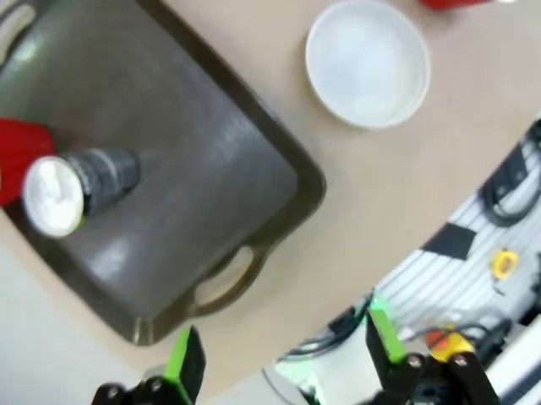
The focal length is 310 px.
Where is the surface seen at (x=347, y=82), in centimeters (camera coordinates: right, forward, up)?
(8.3, 27.7, 12.5)

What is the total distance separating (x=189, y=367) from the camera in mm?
103

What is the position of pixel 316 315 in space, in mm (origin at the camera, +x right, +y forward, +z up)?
(62, 345, -127)

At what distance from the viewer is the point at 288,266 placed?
12.78 inches

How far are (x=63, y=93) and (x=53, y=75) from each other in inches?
0.95

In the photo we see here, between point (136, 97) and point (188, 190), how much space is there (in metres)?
0.100

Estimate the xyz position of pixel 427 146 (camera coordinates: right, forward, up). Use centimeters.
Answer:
(18.7, 31.2, 7.2)

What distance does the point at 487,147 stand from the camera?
32.5 centimetres

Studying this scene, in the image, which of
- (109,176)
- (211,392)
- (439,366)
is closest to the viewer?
(439,366)

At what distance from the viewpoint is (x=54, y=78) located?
9.18 inches

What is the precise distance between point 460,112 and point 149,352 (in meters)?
0.488

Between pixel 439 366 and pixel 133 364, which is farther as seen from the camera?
pixel 133 364

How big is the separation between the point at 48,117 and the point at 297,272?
1.018 feet

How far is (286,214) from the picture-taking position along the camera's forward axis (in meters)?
0.290

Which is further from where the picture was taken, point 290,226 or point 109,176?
point 290,226

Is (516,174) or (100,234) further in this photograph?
(516,174)

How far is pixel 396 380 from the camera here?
78mm

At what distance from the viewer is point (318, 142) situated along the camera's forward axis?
0.959 ft

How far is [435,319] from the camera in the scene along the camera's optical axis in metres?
0.575

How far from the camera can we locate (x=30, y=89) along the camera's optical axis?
232mm

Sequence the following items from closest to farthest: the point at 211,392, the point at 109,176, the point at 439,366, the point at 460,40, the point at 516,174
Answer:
the point at 439,366 → the point at 109,176 → the point at 460,40 → the point at 211,392 → the point at 516,174

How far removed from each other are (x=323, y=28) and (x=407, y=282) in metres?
0.466

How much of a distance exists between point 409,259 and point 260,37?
0.446 meters
